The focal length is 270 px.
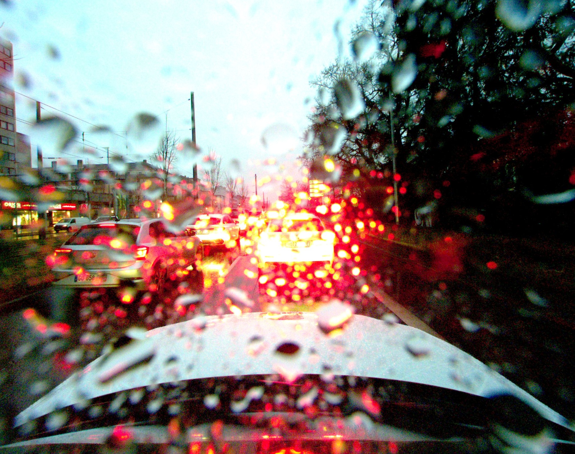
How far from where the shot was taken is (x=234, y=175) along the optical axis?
33984 millimetres

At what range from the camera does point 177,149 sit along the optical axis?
1391cm

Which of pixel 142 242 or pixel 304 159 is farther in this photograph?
pixel 304 159

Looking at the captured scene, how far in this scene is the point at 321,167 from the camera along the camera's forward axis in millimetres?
31020

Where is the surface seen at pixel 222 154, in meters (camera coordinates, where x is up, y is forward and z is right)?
(6.55, 24.19, -6.00)

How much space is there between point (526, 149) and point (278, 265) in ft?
22.5

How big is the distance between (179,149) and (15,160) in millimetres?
57850

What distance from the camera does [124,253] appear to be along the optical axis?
445 centimetres

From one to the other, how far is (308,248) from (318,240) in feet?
0.96

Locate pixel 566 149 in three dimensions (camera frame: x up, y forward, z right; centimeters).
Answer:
(162, 585, 585)

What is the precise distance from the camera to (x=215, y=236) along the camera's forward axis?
10554 millimetres

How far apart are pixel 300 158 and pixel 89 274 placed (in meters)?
27.4

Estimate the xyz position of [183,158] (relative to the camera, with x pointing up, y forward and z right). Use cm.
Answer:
(365, 1430, -565)

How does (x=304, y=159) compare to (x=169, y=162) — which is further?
(x=304, y=159)

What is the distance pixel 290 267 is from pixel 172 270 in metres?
2.46

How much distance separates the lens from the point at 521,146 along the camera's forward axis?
6.34 metres

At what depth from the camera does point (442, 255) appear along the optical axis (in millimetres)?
7972

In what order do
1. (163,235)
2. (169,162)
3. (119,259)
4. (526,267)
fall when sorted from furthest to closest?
(169,162)
(526,267)
(163,235)
(119,259)

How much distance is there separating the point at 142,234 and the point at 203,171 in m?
20.3

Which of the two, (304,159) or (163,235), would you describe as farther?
(304,159)

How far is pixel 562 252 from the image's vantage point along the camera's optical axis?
4.63 m

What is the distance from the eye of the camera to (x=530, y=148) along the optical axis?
626 centimetres

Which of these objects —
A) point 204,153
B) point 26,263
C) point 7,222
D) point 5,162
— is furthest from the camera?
point 5,162
